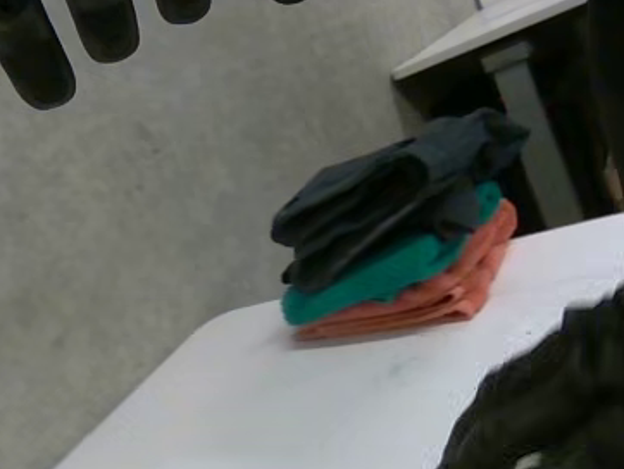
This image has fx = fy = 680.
Measured from the camera, the farther of the surface at [214, 264] and the surface at [328, 412] is the surface at [214, 264].
Measured point to point, the surface at [47, 157] and the surface at [235, 233] are 342 millimetres apart.
The surface at [523, 157] appears at a camera distance of 1794 millimetres.
The camera sees the surface at [235, 233] at a depth of 1080 millimetres.
Measured from the camera, the surface at [47, 157] is 814 millimetres away.
The actual distance between the surface at [523, 157] and the surface at [283, 261] is close to 903 millimetres.
